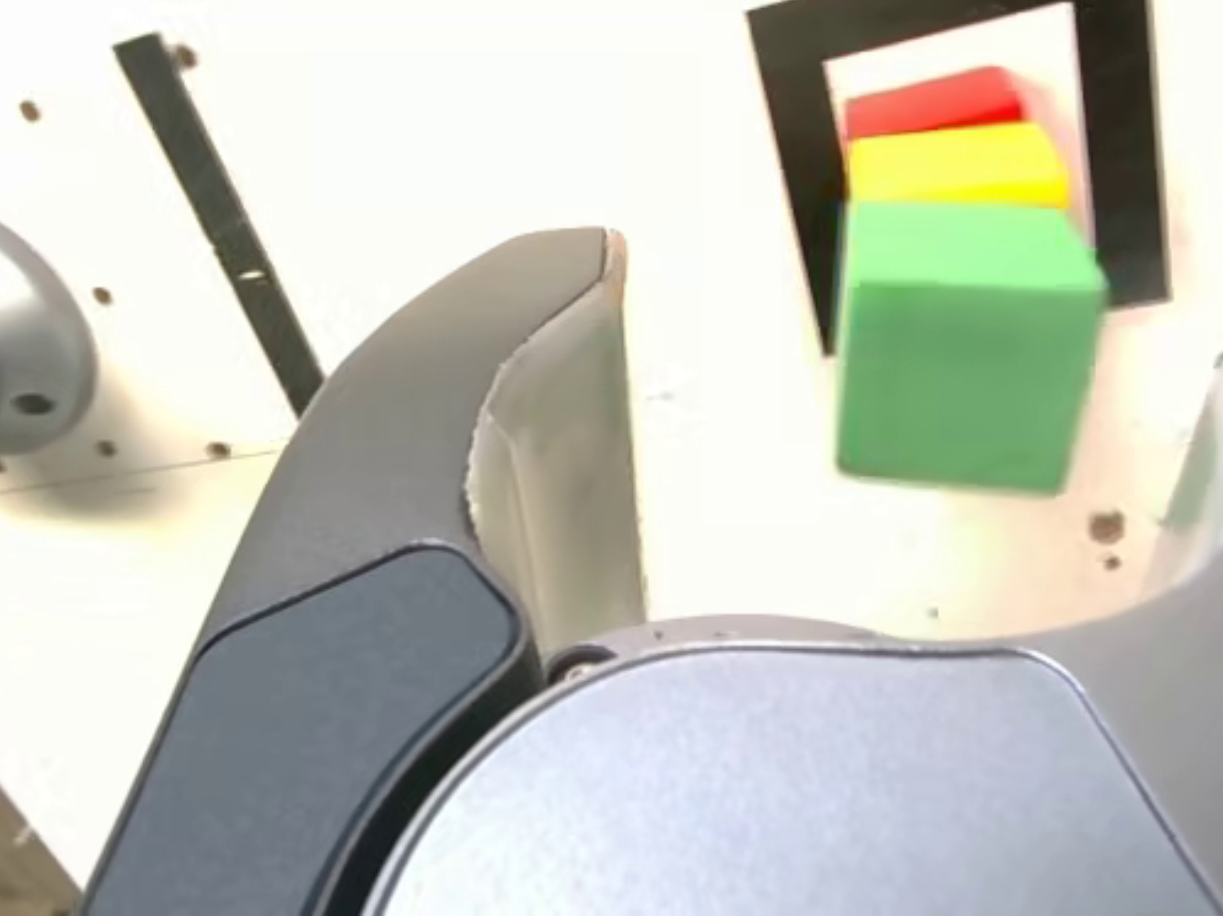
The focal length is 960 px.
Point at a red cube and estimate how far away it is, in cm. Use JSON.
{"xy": [931, 104], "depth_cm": 23.6}
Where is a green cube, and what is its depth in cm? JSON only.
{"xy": [961, 342], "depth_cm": 16.1}
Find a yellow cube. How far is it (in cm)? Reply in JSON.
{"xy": [956, 170], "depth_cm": 19.4}
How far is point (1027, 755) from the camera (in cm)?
5.3
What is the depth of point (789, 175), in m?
0.273
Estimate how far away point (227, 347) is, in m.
0.339
